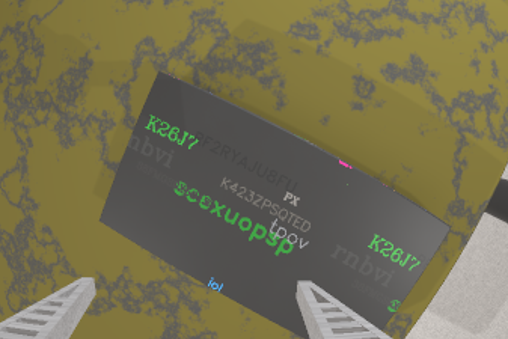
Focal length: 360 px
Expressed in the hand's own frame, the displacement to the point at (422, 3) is 0.184m right, 0.171m up and 0.165m forward.
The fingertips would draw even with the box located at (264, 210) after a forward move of 0.140m.
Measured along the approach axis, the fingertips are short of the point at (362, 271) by 0.119m.
